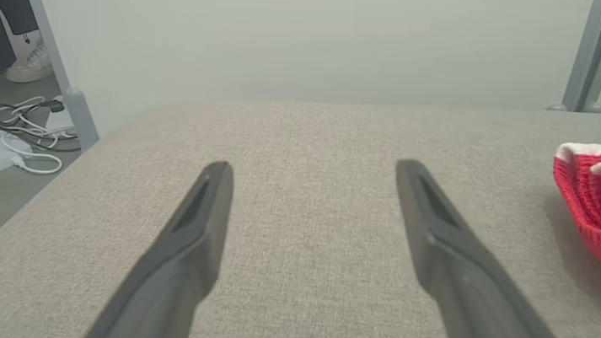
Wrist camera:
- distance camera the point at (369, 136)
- 40.2 cm
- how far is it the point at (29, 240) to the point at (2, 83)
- 162.2 cm
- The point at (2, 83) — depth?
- 158.7 cm
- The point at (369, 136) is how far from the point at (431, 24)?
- 37.2 cm
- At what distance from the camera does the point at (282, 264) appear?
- 27.3 cm
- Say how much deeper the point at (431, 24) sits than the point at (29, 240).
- 34.7 cm
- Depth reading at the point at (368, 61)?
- 72.1 cm
